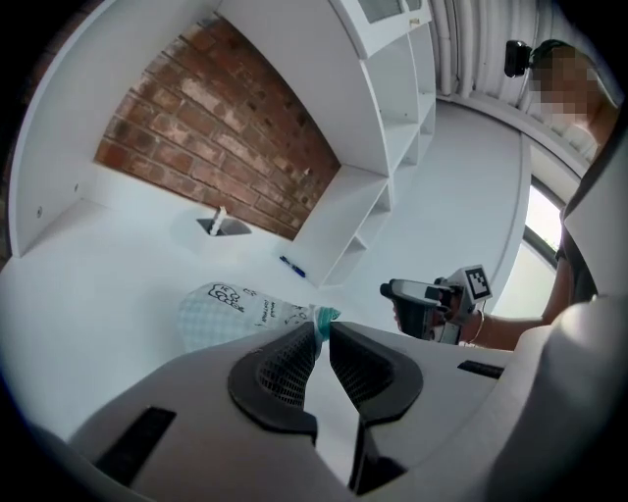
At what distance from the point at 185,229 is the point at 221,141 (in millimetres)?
269

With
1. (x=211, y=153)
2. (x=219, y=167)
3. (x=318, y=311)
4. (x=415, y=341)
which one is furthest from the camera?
(x=219, y=167)

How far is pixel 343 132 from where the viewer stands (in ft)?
1.344

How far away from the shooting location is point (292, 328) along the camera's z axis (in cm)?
9.5

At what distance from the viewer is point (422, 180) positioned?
0.834 metres

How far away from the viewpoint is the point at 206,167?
0.335 metres

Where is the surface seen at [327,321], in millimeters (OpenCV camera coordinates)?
(6, 56, 111)

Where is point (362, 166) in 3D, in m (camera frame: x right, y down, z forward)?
(0.176, -0.343, 0.542)

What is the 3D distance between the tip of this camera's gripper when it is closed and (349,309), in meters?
0.499

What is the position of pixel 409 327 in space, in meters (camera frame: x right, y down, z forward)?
(0.166, 0.142, 0.230)

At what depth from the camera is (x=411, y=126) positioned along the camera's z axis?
0.467 metres

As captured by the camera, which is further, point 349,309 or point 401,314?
point 349,309

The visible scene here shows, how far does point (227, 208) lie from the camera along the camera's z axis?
45.2 cm

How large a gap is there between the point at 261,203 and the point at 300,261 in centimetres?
28.2

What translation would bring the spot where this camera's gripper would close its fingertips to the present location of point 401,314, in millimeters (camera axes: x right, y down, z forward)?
(146, 66, 135)

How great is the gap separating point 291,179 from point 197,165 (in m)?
0.359

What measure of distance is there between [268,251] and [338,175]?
443mm

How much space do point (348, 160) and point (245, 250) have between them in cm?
53.5

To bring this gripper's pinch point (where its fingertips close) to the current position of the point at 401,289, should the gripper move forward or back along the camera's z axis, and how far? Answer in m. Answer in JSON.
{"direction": "forward", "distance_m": 0.109}

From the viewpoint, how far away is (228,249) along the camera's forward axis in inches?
12.66

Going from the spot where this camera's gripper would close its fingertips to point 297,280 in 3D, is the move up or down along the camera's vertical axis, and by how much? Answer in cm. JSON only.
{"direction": "down", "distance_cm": 5.4}

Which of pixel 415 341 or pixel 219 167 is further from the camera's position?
pixel 219 167

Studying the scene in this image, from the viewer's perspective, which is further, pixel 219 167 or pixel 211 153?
pixel 219 167

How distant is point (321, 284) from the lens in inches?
21.92

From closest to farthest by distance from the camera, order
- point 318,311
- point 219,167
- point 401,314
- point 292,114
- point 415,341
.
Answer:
point 415,341
point 318,311
point 401,314
point 219,167
point 292,114

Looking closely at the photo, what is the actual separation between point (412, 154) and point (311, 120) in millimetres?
566

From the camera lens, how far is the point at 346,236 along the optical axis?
54.3 centimetres
